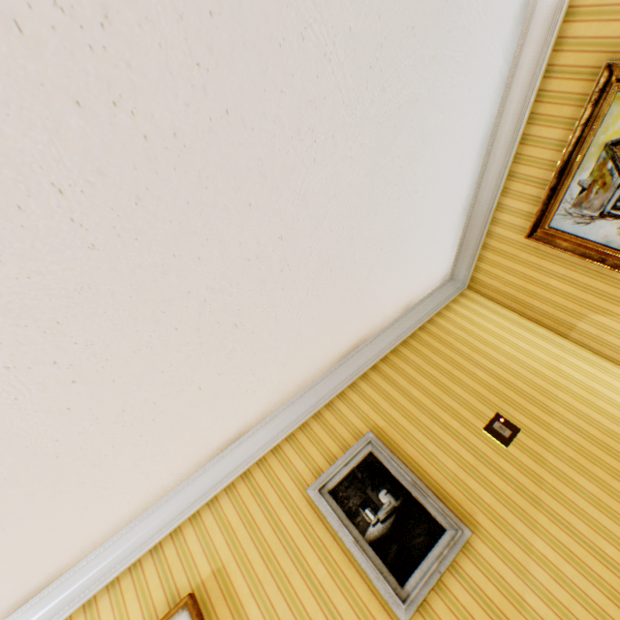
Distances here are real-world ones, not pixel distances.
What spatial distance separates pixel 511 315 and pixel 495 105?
2208 mm

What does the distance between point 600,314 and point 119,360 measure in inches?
158

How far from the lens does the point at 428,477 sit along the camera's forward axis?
254 cm

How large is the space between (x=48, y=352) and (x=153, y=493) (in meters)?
1.63

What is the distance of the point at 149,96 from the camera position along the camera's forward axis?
3.77ft

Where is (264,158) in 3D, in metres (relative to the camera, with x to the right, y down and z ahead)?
(-0.23, -0.77, 1.57)

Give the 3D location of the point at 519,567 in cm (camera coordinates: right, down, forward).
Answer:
(143, 175, 211)

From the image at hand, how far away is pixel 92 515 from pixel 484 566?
8.91 ft

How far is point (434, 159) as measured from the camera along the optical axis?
2496 millimetres

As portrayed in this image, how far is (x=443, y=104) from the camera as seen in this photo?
87.2 inches

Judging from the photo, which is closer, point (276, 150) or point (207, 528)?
point (276, 150)

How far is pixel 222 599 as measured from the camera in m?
2.14

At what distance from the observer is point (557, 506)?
233cm

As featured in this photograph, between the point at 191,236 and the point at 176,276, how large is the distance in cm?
22

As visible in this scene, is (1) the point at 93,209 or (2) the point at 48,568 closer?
(1) the point at 93,209

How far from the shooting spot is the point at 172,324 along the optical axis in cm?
173

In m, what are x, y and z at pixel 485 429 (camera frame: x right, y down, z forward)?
(1.56, 1.06, 2.76)

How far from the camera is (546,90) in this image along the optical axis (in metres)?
2.46

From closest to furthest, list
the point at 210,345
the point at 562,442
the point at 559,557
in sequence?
the point at 210,345, the point at 559,557, the point at 562,442

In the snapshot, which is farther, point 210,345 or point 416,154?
point 416,154

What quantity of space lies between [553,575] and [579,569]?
0.62ft

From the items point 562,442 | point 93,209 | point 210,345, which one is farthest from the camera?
point 562,442

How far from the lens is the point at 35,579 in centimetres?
209
